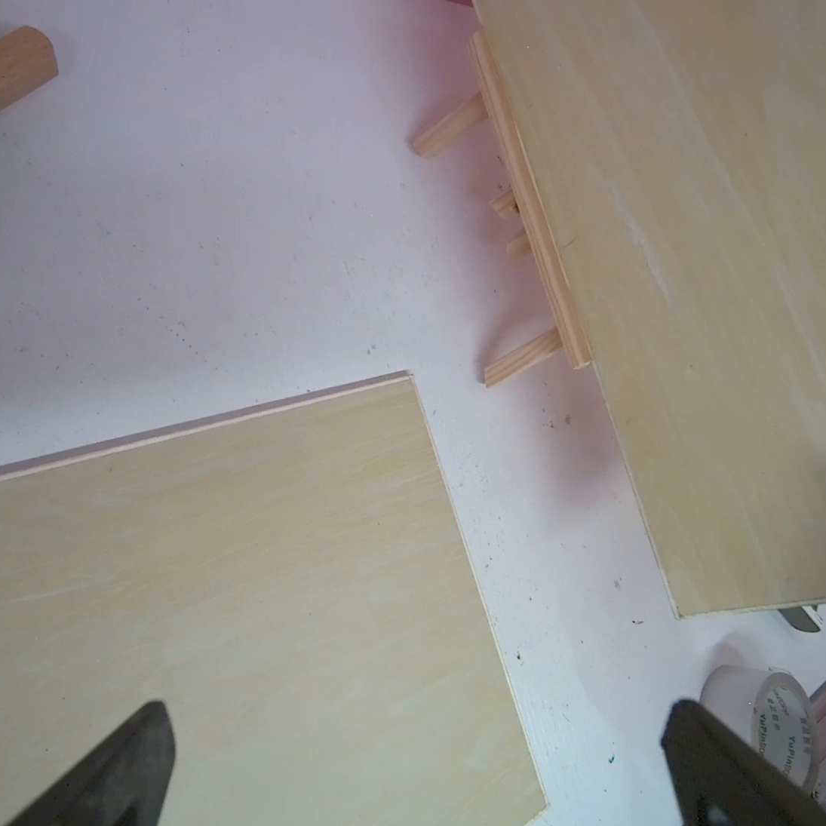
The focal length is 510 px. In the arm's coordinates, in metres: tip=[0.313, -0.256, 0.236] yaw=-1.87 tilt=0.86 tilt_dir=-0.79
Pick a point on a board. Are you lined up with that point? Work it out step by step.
Board: pixel (226, 567)
Spot straight below the gripper: (228, 640)
Gap right in the picture ≈ -0.005 m
Gap up in the picture ≈ 0.037 m
Picture right, in the arm's axes = (cos(yaw), sin(yaw)) = (cos(-1.87), sin(-1.87)) = (-0.295, -0.956)
Picture up, in the arm's axes = (-sin(yaw), cos(yaw)) = (0.956, -0.295)
Move = gap right × picture right + gap up × picture up = -0.005 × (-0.295, -0.956) + 0.037 × (0.956, -0.295) = (0.037, -0.006) m
New position = tip + move = (0.313, -0.256) + (0.037, -0.006) = (0.350, -0.262) m
Length of the move = √(0.037² + (-0.006)²) = 0.037 m
Lined up (within 0.02 m)? 0.037 ≥ 0.02, so no
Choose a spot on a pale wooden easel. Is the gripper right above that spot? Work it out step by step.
Pale wooden easel: pixel (487, 105)
Spot straight below the gripper: (228, 640)
Gap right in the picture ≈ 0.138 m
Gap up in the picture ≈ 0.345 m
Picture right, in the arm's axes = (cos(yaw), sin(yaw)) = (cos(-1.87), sin(-1.87)) = (-0.295, -0.956)
Picture up, in the arm's axes = (-sin(yaw), cos(yaw)) = (0.956, -0.295)
Move = gap right × picture right + gap up × picture up = 0.138 × (-0.295, -0.956) + 0.345 × (0.956, -0.295) = (0.289, -0.234) m
New position = tip + move = (0.313, -0.256) + (0.289, -0.234) = (0.602, -0.490) m
Length of the move = √(0.289² + (-0.234)²) = 0.372 m
Lined up (within 0.02 m)? 0.372 ≥ 0.02, so no
